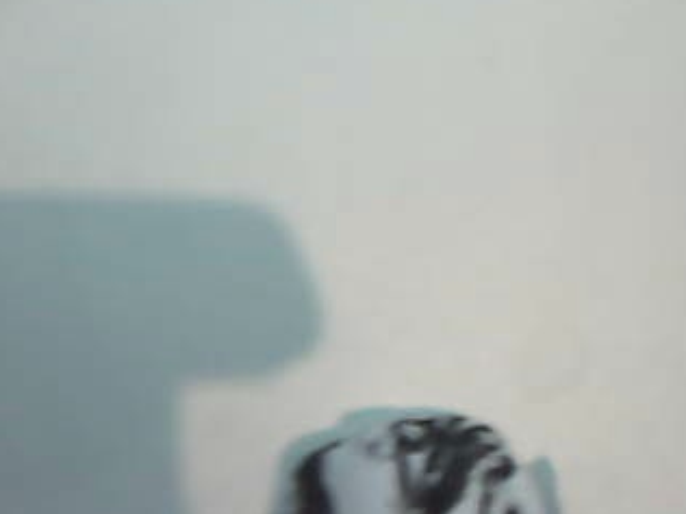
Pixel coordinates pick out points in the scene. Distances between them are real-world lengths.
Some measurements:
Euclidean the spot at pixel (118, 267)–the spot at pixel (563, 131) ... 2.9 in
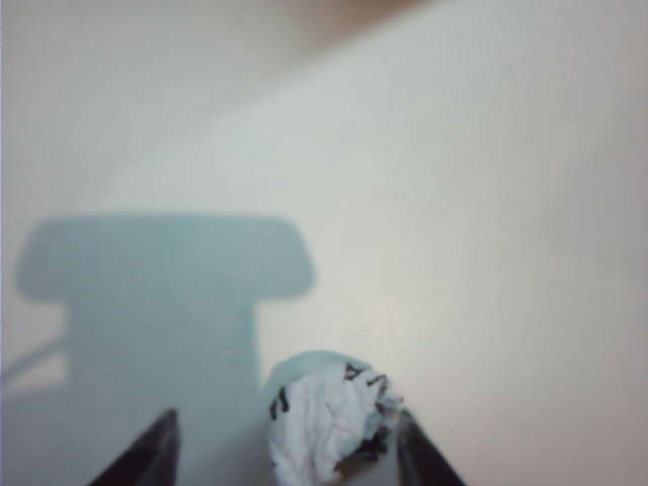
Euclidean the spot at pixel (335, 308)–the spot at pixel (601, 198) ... 3.7 in
